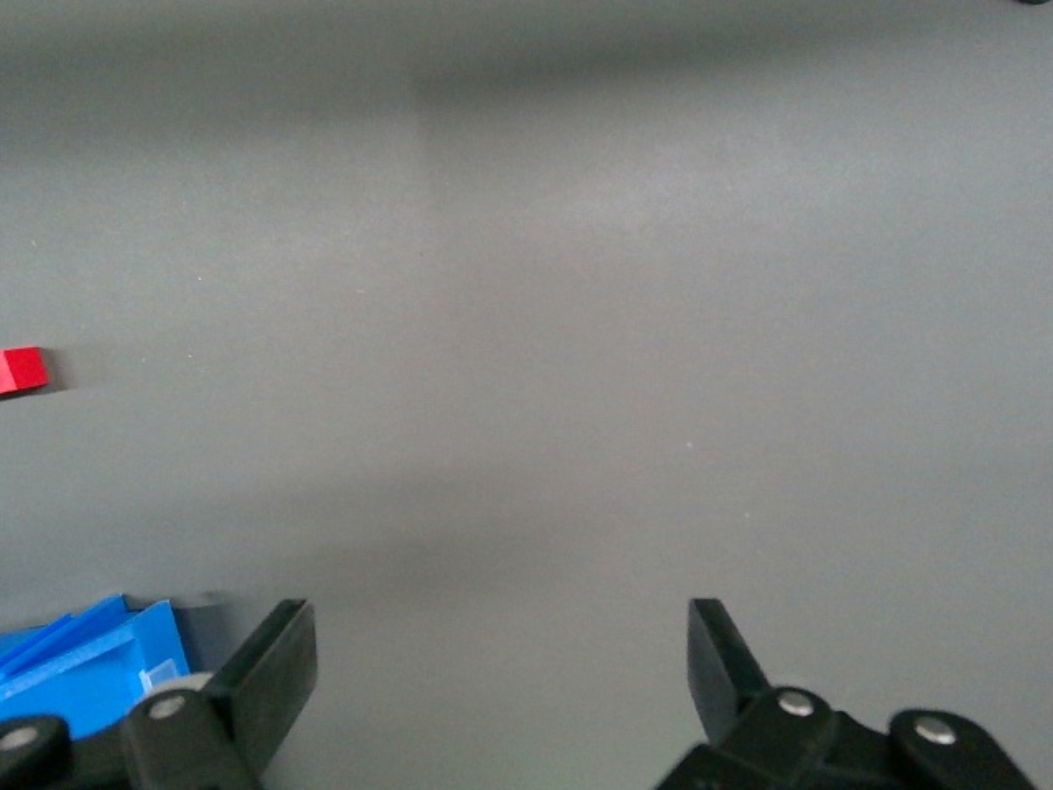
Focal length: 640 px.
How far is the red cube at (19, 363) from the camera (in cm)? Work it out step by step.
Physical span: about 3.6 cm
Edges: (17, 349), (25, 389)
Span in the image = sqrt((25 - 17)^2 + (389 - 349)^2) = 41 px
Distance = focal length * physical span / span in the image = 640 * 3.6 / 41 = 56.2 cm
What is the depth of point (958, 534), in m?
0.582
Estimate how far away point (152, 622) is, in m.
0.561
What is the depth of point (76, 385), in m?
0.577
